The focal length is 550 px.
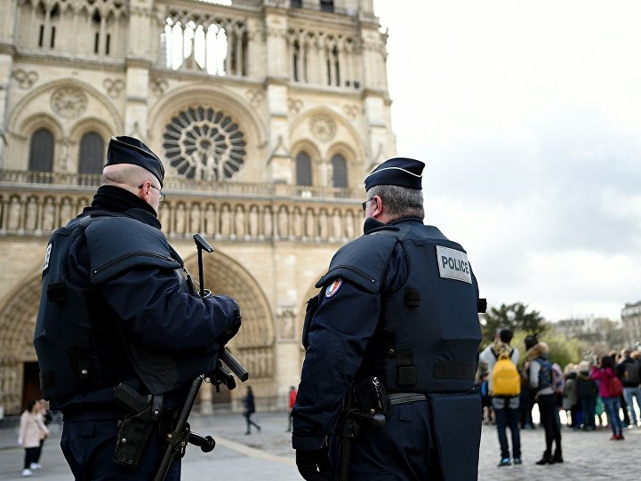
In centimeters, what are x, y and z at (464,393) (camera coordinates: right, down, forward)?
(69, 73, 260)

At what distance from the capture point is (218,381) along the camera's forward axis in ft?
8.63

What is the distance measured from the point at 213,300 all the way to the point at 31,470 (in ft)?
27.2

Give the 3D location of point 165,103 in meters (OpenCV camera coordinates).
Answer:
(-6.74, -5.98, 24.45)

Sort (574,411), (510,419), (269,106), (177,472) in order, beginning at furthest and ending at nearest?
(269,106), (574,411), (510,419), (177,472)

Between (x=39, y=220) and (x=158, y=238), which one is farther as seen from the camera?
(x=39, y=220)

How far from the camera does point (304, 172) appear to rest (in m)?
26.2

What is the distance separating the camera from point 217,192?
23122 millimetres

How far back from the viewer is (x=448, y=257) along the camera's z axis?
2.69m

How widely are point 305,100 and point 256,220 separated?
6.80 m

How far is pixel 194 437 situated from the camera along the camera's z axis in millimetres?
2489

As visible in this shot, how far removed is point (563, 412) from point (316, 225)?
12.2 meters

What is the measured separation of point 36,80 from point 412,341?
24.6 metres

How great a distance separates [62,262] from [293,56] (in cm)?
2627

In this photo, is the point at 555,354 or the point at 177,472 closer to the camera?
the point at 177,472

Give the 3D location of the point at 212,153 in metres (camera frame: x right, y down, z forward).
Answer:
(-4.84, -3.94, 25.18)

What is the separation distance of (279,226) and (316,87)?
7386 mm

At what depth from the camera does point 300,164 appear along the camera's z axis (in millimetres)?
26215

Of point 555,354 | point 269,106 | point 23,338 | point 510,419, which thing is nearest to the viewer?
point 510,419

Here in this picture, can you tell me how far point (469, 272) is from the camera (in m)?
2.82

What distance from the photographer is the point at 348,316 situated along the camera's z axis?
2.33m

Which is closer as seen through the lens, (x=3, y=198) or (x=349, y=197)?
(x=3, y=198)

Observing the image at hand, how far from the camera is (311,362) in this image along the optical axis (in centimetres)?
226
